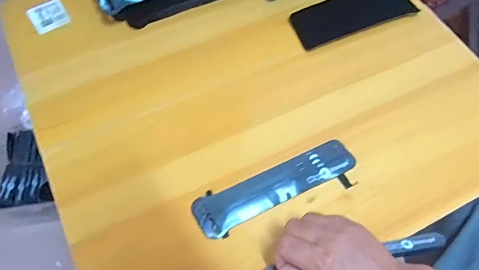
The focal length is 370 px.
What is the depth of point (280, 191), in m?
0.442
